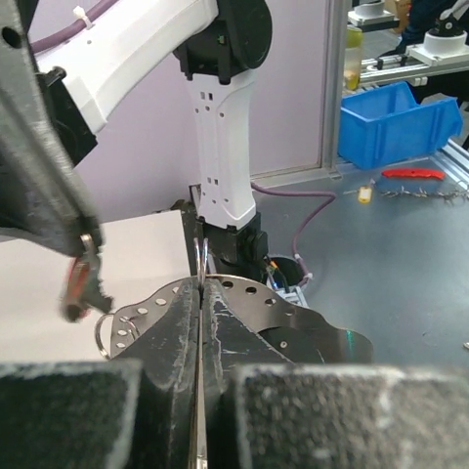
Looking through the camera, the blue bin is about 33in away.
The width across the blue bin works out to 9in.
